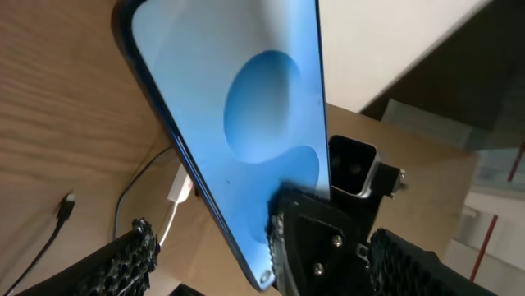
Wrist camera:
the move, not forward, that aims the claw at the phone at pixel x=225, y=62?
A. 0.013 m to the left, 0.058 m down
B. 0.013 m to the left, 0.058 m up
B
In the approach direction, what's the distance between the fingertips and the phone at pixel x=225, y=62?
A. 0.027 m
B. 0.015 m
A
